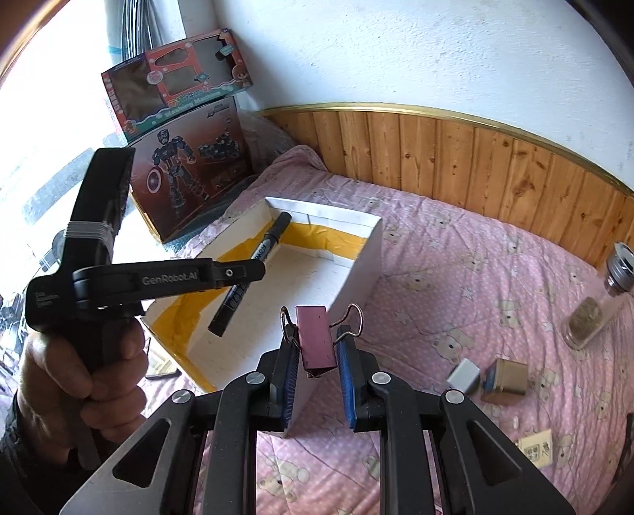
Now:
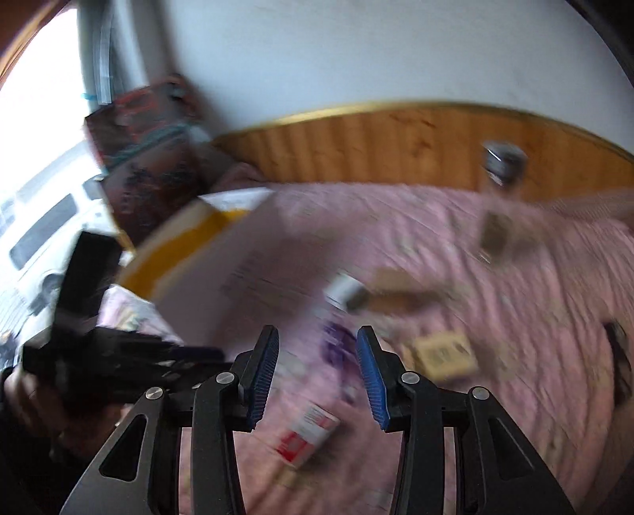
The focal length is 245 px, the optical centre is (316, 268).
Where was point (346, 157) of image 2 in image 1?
[439, 170]
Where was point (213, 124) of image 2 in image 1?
[266, 91]
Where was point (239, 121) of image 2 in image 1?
[304, 94]
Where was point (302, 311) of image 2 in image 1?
hidden
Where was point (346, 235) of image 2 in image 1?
[448, 284]
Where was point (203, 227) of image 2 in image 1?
[262, 234]
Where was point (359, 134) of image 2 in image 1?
[461, 149]
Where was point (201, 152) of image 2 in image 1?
[249, 123]
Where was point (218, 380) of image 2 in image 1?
on the gripper
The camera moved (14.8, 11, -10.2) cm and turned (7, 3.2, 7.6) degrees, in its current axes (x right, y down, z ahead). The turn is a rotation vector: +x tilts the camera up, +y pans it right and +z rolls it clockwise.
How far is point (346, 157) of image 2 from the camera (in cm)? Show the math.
Same point in image 1: (439, 170)
Lens distortion: too large to triangulate
Estimated depth ~ 64.1 cm
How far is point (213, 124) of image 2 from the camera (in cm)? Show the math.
Same point in image 1: (266, 91)
Lens distortion: too large to triangulate
Estimated depth ~ 81.1 cm
